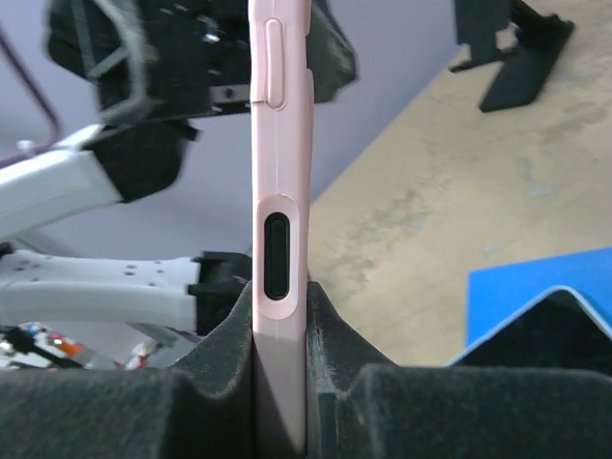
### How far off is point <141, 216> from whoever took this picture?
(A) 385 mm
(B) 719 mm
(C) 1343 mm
(B) 719 mm

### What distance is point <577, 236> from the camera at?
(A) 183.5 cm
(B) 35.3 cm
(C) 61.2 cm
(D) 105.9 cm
(B) 35.3 cm

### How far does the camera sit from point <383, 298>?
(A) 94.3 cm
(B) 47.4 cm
(B) 47.4 cm

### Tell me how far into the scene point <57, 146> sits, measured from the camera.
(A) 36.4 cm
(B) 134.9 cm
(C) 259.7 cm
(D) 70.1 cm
(A) 36.4 cm

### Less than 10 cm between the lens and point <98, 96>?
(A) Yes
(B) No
(B) No

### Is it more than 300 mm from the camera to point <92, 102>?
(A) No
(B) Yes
(B) Yes

